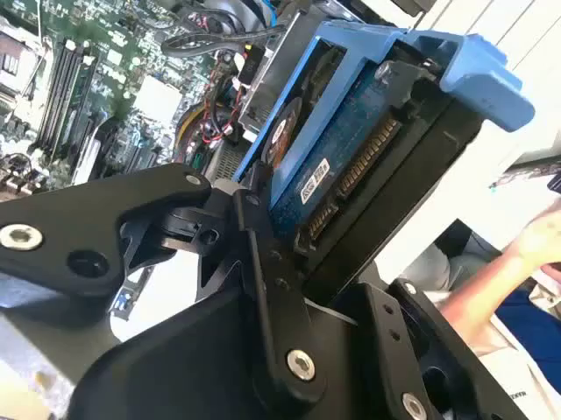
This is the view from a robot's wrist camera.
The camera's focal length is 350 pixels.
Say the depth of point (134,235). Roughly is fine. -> 9 cm
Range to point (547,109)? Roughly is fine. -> 43 cm
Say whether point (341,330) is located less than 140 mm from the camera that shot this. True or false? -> True
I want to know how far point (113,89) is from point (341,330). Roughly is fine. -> 42 cm
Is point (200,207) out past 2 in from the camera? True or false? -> True
